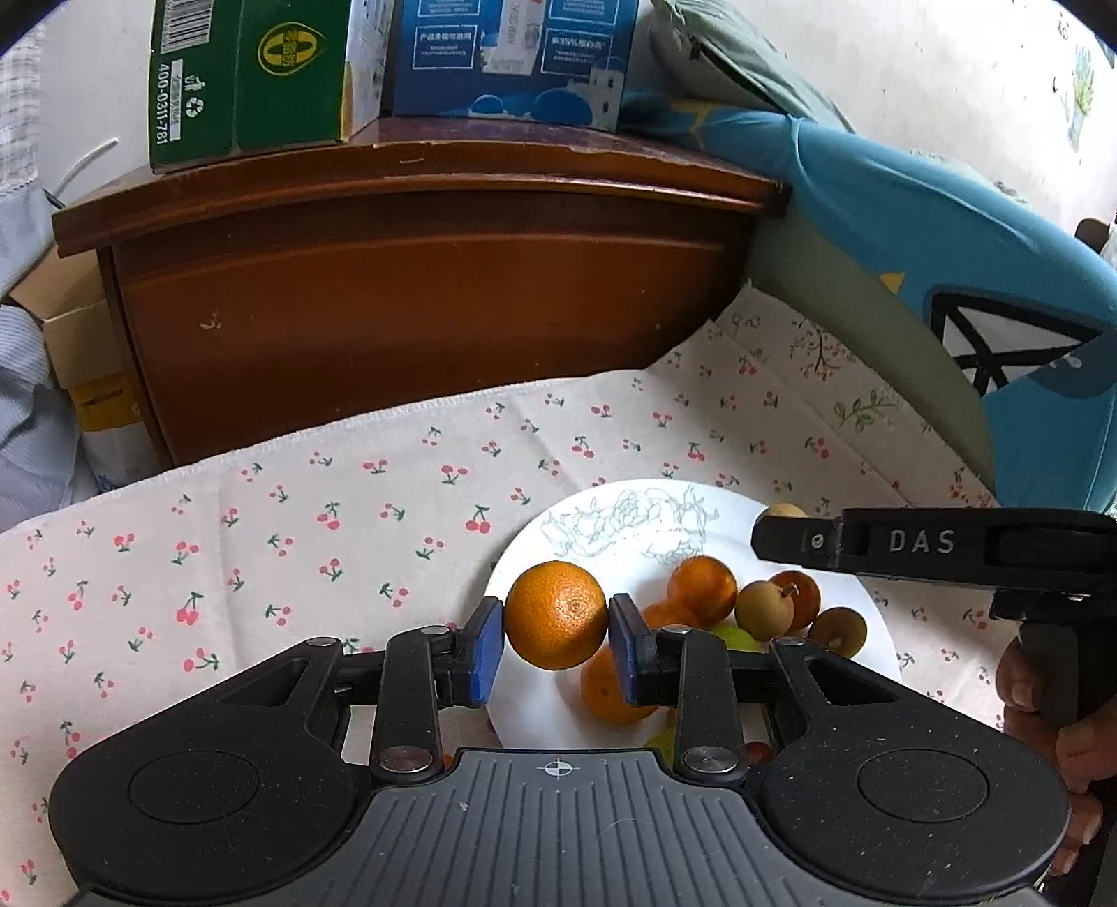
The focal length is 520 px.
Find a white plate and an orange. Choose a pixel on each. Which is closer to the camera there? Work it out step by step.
White plate: pixel (622, 530), depth ≈ 26.6 cm
Orange: pixel (556, 621), depth ≈ 14.0 cm
Compare the depths: 14.0 < 26.6
Closer to the camera: orange
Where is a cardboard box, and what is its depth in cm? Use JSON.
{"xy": [230, 93], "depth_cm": 16.9}
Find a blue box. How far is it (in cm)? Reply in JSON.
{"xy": [549, 61], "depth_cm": 38.5}
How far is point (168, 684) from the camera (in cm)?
16.8
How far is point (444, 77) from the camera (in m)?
0.400
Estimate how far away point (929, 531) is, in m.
0.110
